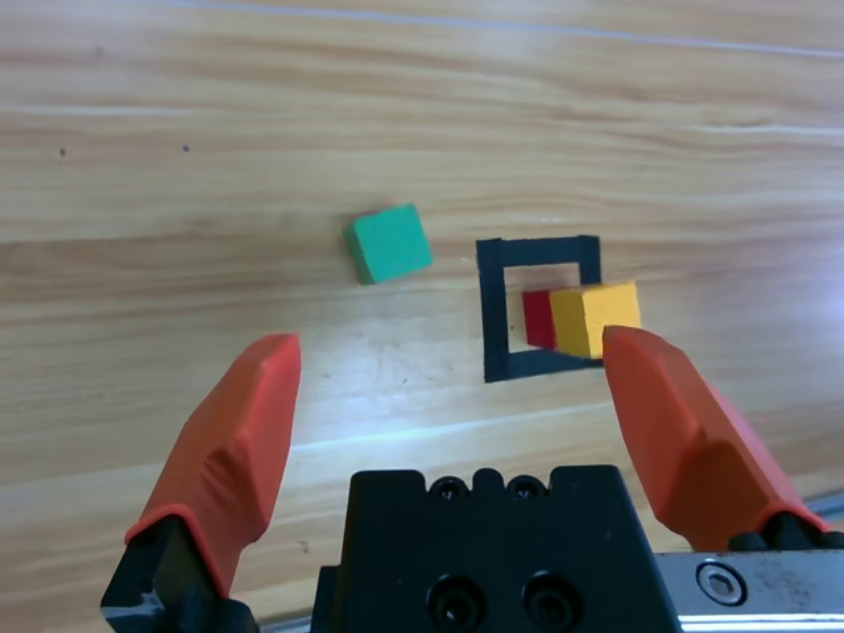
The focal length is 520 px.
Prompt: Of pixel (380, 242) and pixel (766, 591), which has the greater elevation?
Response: pixel (766, 591)

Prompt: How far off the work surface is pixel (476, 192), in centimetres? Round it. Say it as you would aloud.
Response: zero centimetres

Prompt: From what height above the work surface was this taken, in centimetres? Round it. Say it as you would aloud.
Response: thirty-five centimetres

